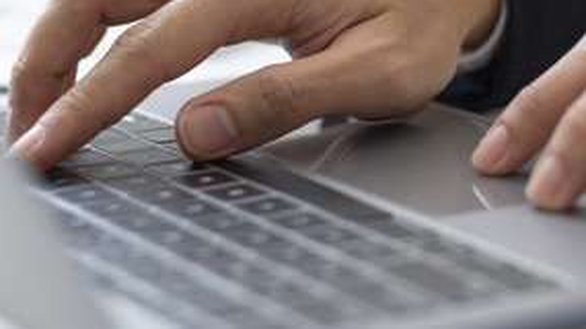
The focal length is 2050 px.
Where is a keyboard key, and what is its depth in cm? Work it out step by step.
Pixel: (432, 280)
Edges: (393, 266), (473, 295)
Apparent size = √((473 - 393)² + (295 - 266)²) = 85 px
Physical size ≈ 1.7 cm
Depth = focal length × physical size / apparent size = 2050 × 1.7 / 85 = 41.0 cm
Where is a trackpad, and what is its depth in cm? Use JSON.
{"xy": [410, 163], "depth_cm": 51.3}
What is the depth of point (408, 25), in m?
0.594
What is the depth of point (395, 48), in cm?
58.0
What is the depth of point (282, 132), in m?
0.540
